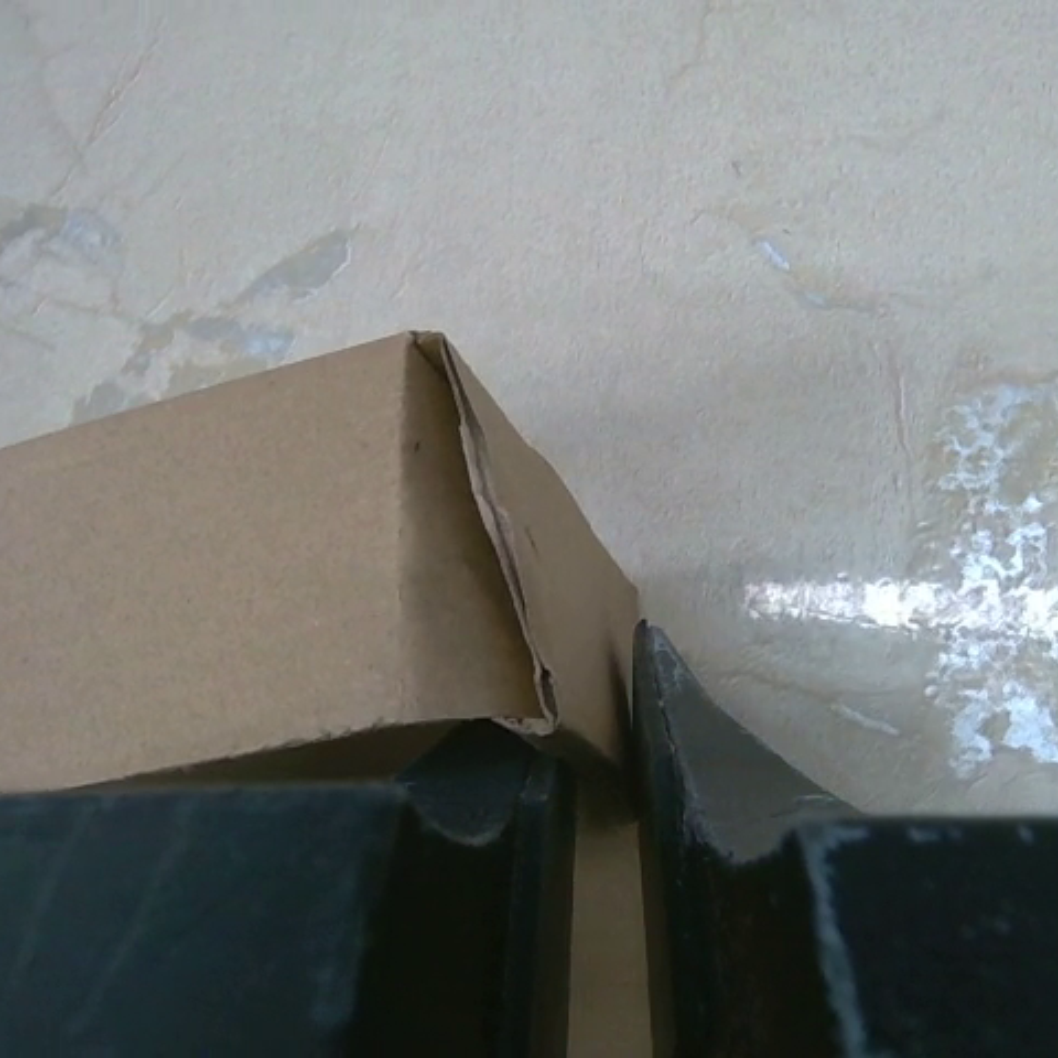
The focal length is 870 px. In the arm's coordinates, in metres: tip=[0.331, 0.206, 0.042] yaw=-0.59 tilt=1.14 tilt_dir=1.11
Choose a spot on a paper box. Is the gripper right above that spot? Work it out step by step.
Paper box: pixel (325, 549)
Spot straight below the gripper: (606, 646)
Gap right in the picture: about -0.012 m
Gap up in the picture: about 0.003 m
Picture right, in the arm's axes = (cos(yaw), sin(yaw)) = (cos(-0.59), sin(-0.59)) = (0.831, -0.556)
Picture up, in the arm's axes = (-sin(yaw), cos(yaw)) = (0.556, 0.831)
Move = gap right * picture right + gap up * picture up = -0.012 * (0.831, -0.556) + 0.003 * (0.556, 0.831) = (-0.008, 0.009) m
Goal = tip + move = (0.331, 0.206) + (-0.008, 0.009) = (0.323, 0.215) m
Length of the move = sqrt((-0.008)^2 + 0.009^2) = 0.012 m
Lined up (within 0.02 m)? 0.012 < 0.02, so yes
